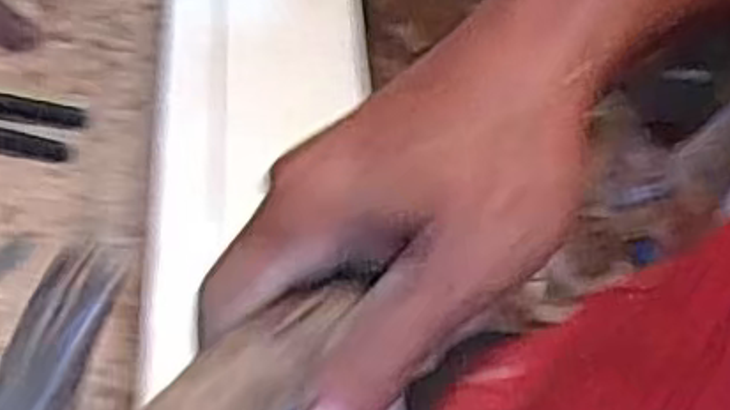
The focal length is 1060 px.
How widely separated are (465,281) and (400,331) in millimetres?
22

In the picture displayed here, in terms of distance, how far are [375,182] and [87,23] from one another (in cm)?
57.3

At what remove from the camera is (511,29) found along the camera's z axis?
12.50 inches

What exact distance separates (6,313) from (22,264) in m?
0.04

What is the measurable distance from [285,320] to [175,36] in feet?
1.40

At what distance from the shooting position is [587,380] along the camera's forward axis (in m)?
0.28

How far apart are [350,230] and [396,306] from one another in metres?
0.02

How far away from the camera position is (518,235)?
29.0cm

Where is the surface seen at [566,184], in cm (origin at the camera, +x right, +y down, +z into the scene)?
(5.4, -0.6, 29.2)

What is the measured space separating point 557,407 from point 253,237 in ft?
0.31

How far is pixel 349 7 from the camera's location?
0.80m

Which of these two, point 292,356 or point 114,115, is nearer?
point 292,356

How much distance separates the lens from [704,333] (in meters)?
0.26

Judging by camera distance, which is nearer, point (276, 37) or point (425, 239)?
point (425, 239)

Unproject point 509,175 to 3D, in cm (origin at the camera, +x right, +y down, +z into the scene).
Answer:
(3.9, -0.8, 29.1)

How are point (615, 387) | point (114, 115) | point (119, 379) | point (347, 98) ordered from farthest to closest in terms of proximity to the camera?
point (347, 98) → point (114, 115) → point (119, 379) → point (615, 387)

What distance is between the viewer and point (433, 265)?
0.943 feet

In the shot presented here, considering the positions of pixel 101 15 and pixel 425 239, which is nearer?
pixel 425 239

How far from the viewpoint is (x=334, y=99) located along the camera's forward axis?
2.687 feet

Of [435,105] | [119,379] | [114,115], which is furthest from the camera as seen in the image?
[114,115]

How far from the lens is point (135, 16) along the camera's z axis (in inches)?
31.94

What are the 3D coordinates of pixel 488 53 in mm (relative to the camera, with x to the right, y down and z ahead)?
(36, -45, 314)

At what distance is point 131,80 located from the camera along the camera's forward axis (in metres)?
0.77
